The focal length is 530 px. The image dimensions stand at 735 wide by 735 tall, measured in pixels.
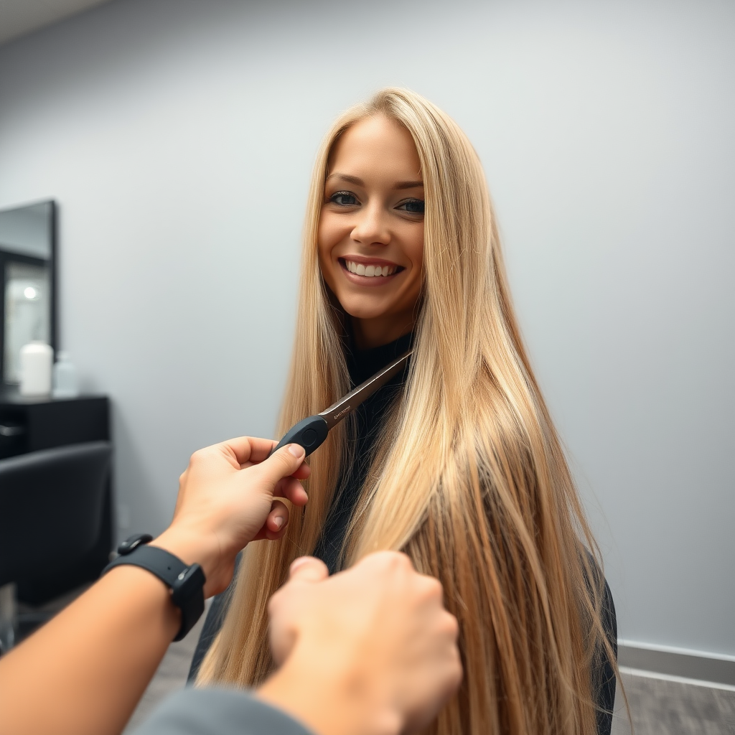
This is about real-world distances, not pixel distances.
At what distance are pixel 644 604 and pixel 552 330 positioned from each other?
0.98 metres

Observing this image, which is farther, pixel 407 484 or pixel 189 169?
pixel 189 169

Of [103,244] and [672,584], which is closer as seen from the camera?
[672,584]

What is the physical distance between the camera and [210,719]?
271 mm

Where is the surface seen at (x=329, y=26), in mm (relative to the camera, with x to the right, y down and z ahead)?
(-148, -1336, 2086)

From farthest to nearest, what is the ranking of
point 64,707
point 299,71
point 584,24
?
1. point 299,71
2. point 584,24
3. point 64,707

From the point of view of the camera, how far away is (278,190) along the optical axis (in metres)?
2.21

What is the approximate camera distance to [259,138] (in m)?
2.24

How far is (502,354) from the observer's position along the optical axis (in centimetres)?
76

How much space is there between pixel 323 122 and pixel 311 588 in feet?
6.85

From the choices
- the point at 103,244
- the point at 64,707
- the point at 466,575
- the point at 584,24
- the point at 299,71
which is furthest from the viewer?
the point at 103,244

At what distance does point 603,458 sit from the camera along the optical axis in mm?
1814

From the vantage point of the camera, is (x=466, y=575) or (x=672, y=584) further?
(x=672, y=584)

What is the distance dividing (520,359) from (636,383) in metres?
1.17

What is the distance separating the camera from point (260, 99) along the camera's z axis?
2.23 meters

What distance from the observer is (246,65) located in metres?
2.25

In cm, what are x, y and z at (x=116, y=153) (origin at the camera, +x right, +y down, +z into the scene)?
(-121, -103, 258)

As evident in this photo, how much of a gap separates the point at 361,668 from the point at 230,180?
231 cm

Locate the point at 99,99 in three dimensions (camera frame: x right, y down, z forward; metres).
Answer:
(-1.32, -1.32, 2.62)

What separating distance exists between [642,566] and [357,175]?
1656mm

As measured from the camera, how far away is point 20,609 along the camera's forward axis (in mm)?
2357

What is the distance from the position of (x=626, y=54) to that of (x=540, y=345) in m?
0.96

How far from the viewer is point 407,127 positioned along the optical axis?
844mm
